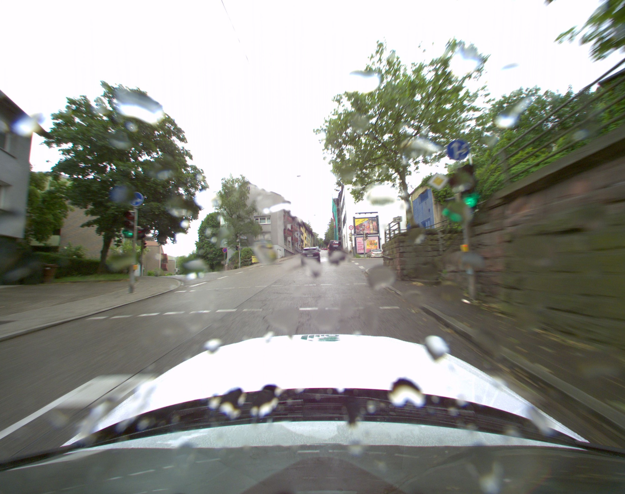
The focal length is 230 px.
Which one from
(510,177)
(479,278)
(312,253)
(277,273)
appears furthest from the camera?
(312,253)

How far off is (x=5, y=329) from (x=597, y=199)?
11.3 meters

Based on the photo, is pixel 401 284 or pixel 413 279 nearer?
pixel 401 284

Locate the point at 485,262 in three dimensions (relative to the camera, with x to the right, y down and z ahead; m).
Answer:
(4.13, 0.40, 5.75)

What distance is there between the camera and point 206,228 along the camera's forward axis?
5998cm

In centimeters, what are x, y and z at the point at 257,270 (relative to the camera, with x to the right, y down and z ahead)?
(-493, 202, 1944)

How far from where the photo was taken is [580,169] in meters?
3.54

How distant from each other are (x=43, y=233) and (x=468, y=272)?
32194mm

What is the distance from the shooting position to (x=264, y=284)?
1044cm

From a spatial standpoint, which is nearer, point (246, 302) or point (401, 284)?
point (246, 302)

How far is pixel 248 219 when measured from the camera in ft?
134

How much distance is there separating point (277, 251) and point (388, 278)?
102 ft

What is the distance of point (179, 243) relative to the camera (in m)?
20.9

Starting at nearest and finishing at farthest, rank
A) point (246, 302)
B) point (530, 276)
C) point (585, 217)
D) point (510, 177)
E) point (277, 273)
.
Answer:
1. point (585, 217)
2. point (530, 276)
3. point (510, 177)
4. point (246, 302)
5. point (277, 273)

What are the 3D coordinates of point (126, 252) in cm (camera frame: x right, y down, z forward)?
(-2735, 99, 3362)

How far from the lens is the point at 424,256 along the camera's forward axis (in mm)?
10070

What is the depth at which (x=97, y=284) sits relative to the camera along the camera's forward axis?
40.7 ft

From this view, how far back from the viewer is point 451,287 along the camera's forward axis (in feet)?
23.8

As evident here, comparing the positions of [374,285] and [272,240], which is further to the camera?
[272,240]

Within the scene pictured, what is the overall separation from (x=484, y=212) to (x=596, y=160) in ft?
7.74

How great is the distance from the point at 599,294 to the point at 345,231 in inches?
1546

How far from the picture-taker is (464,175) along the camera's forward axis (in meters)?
5.88

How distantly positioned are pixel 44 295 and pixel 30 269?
396 centimetres
